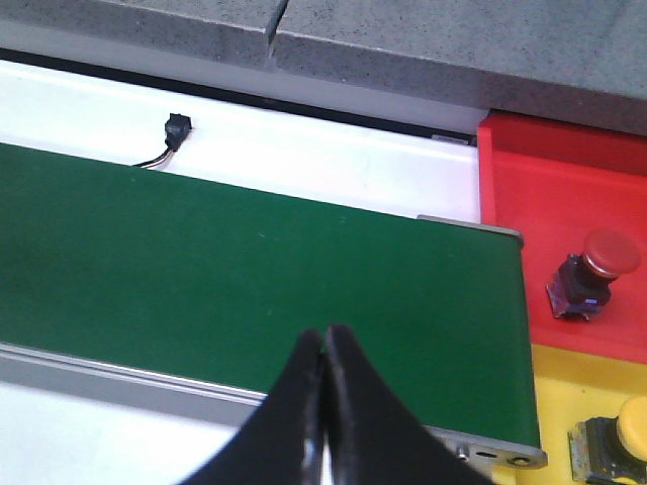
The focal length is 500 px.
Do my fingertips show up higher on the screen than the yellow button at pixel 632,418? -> Yes.
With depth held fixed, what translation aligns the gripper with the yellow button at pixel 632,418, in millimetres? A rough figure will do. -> 172 mm right, 128 mm down.
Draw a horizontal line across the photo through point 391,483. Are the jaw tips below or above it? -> Above.
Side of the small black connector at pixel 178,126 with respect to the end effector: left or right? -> Left.
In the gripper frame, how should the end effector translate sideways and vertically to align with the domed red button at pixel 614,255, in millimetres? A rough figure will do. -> 201 mm right, 68 mm down.
